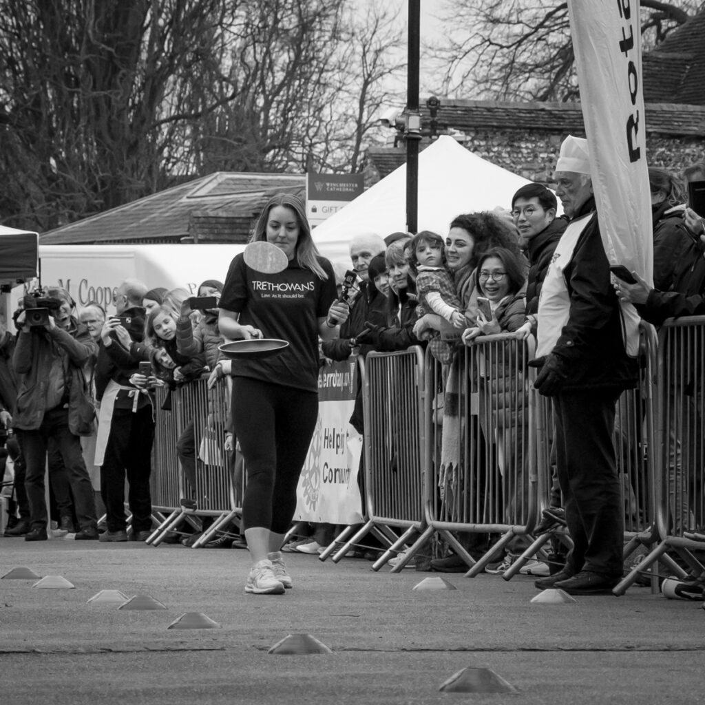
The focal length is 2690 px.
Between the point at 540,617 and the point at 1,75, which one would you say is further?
the point at 1,75

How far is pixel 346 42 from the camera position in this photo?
63335mm

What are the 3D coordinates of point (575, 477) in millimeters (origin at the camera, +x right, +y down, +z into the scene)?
(946, 531, 11443)

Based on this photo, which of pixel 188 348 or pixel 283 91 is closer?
pixel 188 348

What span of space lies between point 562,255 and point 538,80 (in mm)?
55926

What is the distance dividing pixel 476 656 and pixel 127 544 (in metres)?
13.1

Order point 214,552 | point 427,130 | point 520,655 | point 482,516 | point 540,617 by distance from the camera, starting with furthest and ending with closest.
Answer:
point 427,130, point 214,552, point 482,516, point 540,617, point 520,655

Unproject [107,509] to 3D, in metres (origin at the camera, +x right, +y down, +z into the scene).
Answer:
(-1.97, 1.27, 21.67)

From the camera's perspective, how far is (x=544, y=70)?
67.0 meters

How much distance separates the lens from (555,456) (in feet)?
42.0

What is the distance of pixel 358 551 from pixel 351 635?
839 cm

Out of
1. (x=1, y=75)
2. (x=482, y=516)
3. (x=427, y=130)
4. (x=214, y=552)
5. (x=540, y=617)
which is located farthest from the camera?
(x=1, y=75)

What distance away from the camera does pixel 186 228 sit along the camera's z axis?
56.4 metres

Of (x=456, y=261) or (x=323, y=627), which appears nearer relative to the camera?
(x=323, y=627)

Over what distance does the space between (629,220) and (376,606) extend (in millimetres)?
1945

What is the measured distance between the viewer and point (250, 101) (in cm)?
6423

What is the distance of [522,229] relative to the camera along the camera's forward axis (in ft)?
44.6

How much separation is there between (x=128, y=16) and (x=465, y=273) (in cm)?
5095

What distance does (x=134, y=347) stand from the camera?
70.7ft

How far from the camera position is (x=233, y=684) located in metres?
6.97

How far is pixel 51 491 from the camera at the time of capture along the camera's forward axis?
23982mm

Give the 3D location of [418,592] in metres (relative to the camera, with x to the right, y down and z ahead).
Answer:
(0.29, 1.06, 11.92)

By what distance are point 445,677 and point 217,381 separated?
12.0 metres
